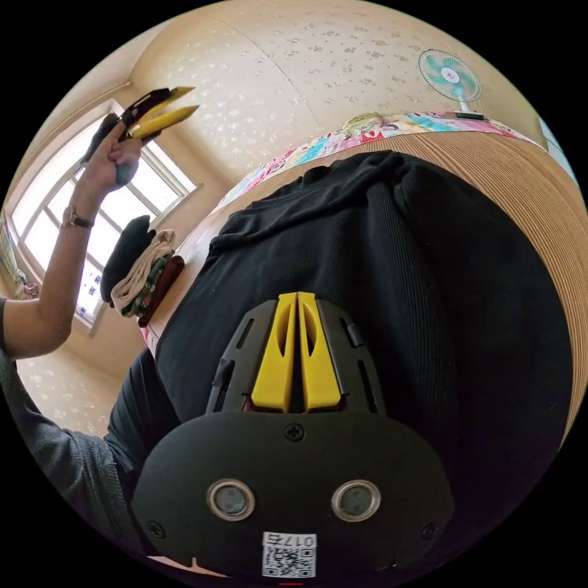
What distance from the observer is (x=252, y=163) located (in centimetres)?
128.2

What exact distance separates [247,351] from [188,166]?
84.94 inches

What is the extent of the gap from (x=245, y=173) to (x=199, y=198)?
0.54 meters

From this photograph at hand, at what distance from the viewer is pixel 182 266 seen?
1.883ft

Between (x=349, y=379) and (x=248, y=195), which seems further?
(x=248, y=195)

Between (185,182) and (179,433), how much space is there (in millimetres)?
2153

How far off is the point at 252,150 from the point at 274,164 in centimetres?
52.0

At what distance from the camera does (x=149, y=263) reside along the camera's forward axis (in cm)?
48.3

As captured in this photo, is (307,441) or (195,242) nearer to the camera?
(307,441)

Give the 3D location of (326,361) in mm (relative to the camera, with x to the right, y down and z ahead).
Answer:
(15, 27, 73)

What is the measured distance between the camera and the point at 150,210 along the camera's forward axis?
4.094 feet

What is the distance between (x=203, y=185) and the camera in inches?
56.87

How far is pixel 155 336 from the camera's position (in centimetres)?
36.4

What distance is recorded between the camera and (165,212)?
1348 millimetres

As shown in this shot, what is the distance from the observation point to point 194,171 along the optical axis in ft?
4.41

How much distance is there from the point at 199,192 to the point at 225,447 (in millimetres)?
2063

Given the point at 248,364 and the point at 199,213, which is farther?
the point at 199,213

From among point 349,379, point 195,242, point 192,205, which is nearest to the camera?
point 349,379

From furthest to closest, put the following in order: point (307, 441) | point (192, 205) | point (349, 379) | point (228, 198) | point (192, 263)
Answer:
point (192, 205)
point (228, 198)
point (192, 263)
point (349, 379)
point (307, 441)

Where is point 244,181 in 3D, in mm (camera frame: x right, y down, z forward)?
(-404, -976, 1190)

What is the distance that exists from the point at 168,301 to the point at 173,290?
0.04m

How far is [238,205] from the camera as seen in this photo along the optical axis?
0.66m

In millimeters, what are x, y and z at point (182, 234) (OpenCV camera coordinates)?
(-1082, -643, 1407)
